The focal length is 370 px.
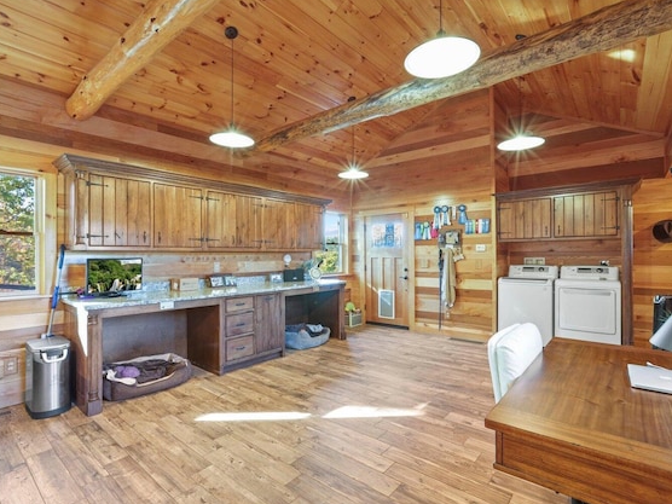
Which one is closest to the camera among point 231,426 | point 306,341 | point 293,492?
point 293,492

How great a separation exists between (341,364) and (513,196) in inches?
132

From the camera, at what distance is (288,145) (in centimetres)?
550

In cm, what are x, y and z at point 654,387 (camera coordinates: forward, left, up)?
(142, -122, -52)

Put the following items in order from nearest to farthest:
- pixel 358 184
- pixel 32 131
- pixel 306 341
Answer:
pixel 32 131 < pixel 306 341 < pixel 358 184

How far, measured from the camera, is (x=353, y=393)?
3438 mm

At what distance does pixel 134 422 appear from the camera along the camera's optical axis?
2.85 m

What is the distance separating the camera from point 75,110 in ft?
11.1

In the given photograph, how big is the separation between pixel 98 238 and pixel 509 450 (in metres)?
3.69

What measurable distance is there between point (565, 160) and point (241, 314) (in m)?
4.96

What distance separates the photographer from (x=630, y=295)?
4451 millimetres

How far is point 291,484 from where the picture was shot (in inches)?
83.4

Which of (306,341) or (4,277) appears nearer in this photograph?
(4,277)

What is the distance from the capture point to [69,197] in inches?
135

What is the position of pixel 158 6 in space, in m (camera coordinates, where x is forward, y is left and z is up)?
(2.47, 1.20, 1.67)

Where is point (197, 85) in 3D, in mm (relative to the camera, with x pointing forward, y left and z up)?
(3939, 1497, 1802)

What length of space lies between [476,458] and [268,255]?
3802 mm

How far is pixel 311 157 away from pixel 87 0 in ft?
11.4

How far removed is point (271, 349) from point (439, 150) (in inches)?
156

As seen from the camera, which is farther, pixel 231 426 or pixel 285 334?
pixel 285 334

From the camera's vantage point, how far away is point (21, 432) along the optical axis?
2693 millimetres

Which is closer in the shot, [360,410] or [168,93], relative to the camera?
[360,410]

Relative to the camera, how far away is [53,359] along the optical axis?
2965 millimetres
